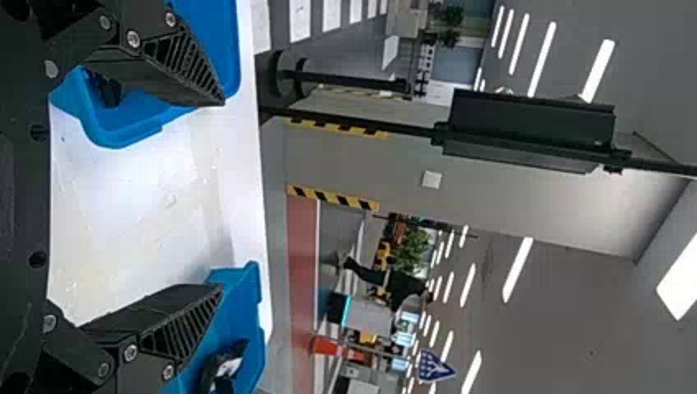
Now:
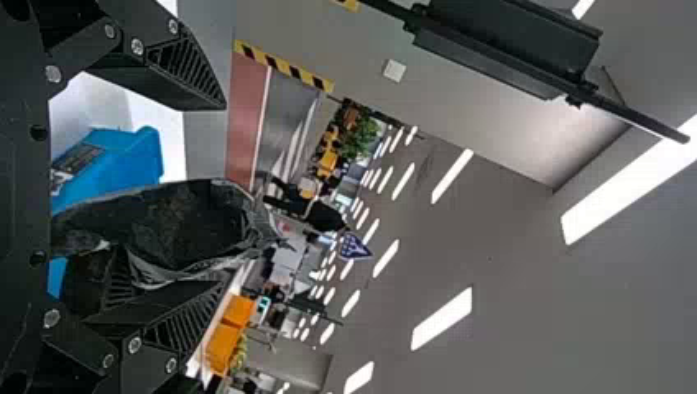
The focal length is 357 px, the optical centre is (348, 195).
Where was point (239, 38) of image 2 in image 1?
[291, 183]
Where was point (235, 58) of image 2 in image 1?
[289, 199]
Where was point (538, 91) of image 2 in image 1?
[574, 167]
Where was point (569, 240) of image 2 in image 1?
[677, 314]
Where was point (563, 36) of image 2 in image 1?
[578, 118]
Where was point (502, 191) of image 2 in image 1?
[577, 273]
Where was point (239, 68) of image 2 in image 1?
[292, 206]
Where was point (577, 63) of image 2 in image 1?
[603, 136]
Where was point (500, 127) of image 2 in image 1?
[550, 208]
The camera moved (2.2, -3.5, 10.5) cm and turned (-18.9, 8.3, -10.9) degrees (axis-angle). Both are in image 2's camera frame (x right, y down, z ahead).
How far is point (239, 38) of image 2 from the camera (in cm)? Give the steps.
Match in image 1: (291, 183)
Lens distortion: small
Without the rotation = (291, 183) rotated by (18.9, -8.3, 10.9) degrees = (245, 39)
Shift in x = 245 - 239 = 6 px, too small to triangulate
Depth ≈ 253.3 cm
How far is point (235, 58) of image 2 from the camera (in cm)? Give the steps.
Match in image 1: (289, 199)
Lens distortion: small
Without the rotation = (289, 199) rotated by (18.9, -8.3, 10.9) degrees = (241, 58)
Shift in x = 241 - 235 = 6 px, too small to triangulate
Depth ≈ 282.0 cm
